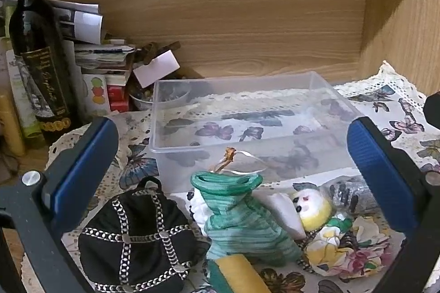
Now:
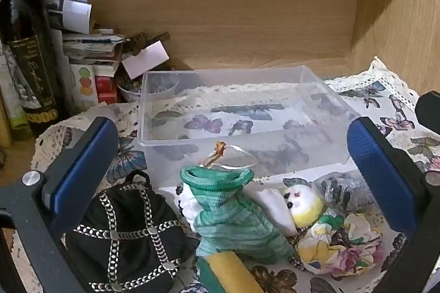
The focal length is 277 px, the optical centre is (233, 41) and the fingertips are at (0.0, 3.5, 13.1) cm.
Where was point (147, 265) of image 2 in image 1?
[158, 268]
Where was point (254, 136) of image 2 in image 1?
[264, 142]
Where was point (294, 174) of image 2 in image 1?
[304, 179]
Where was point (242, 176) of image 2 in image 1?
[251, 181]
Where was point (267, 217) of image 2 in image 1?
[276, 220]
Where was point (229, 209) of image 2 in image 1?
[239, 213]
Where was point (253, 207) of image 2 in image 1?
[262, 211]
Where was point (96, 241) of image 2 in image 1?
[109, 244]
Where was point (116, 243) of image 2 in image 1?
[128, 246]
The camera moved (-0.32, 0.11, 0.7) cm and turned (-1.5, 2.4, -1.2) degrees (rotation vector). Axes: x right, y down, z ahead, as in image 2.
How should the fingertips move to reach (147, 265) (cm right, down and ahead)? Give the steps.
In image 1: (158, 268)
Lens distortion: too large to triangulate
Depth by eye ~ 15.6 cm
Right of the camera ~ -6.7 cm
Down from the camera ~ 17.6 cm
Offset = (right, down, depth) - fingertips = (-6.7, 17.6, 15.6) - (0.0, 3.5, 13.1) = (-6.7, 14.1, 2.5) cm
Between the fingers? no
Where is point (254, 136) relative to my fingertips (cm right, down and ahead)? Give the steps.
In image 1: (264, 142)
Lens distortion: small
Corrected for the turn = (264, 142) rotated by (1.5, -2.4, 1.2) degrees = (250, 134)
Parallax in x = 250 - 254 = -4 px, too small to triangulate
Depth by eye ~ 27.2 cm
Right of the camera ~ 2.2 cm
Down from the camera ~ 9.8 cm
Offset = (right, down, depth) - fingertips = (2.2, 9.8, 27.2) - (0.0, 3.5, 13.1) = (2.2, 6.3, 14.1) cm
Between the fingers? no
